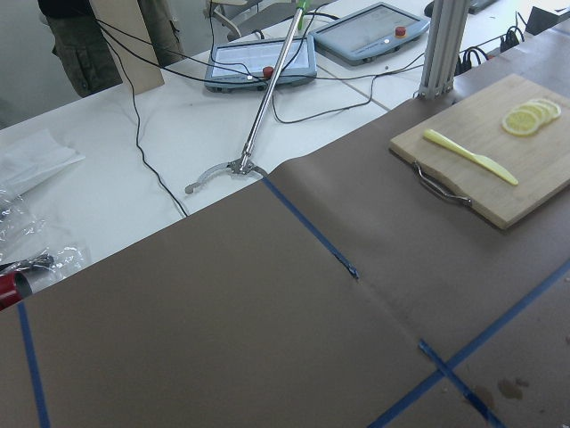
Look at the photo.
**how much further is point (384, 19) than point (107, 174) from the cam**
31.4 cm

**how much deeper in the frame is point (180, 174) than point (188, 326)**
35.9 cm

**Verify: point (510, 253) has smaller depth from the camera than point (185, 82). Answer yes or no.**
yes

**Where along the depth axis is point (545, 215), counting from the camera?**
59.7 cm

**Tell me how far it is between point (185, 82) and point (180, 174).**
37.7 cm

